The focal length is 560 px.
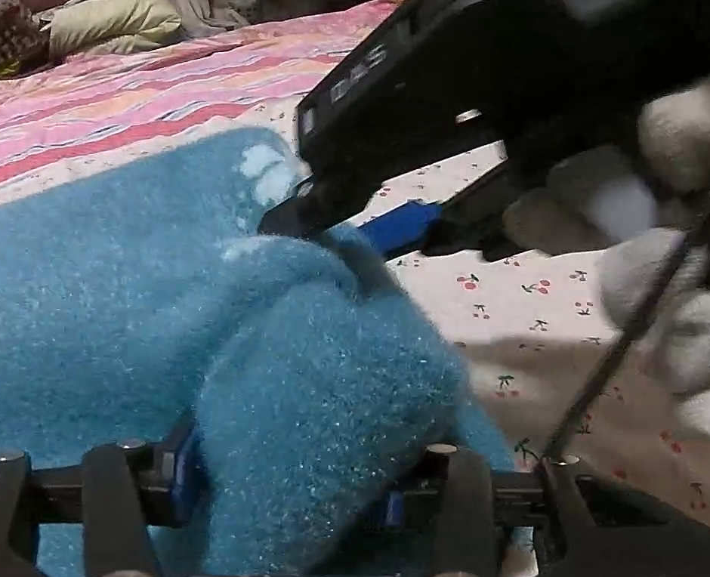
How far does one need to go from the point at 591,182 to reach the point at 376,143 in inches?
2.42

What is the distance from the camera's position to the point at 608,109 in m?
0.129

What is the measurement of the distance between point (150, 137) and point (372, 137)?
480 mm

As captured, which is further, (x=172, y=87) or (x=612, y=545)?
(x=172, y=87)

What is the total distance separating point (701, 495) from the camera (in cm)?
20.3

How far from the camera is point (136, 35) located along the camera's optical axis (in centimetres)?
138.3

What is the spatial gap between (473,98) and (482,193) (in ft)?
0.213

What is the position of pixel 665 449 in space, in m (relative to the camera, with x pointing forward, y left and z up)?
(0.225, -0.146, -0.073)

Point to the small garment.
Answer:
(35, 309)

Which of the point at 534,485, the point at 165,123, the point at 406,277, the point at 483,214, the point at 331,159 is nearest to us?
the point at 534,485

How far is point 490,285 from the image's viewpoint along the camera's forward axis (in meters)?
0.324

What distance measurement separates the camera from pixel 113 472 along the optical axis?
8.7 centimetres

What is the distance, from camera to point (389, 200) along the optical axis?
0.417 meters

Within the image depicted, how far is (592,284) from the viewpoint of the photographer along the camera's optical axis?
12.75 inches

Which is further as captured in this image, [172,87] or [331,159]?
[172,87]

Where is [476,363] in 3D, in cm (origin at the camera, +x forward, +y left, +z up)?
(26.7, -6.0, -3.6)

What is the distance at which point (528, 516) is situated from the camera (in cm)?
9.2

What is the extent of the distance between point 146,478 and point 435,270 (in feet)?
0.850
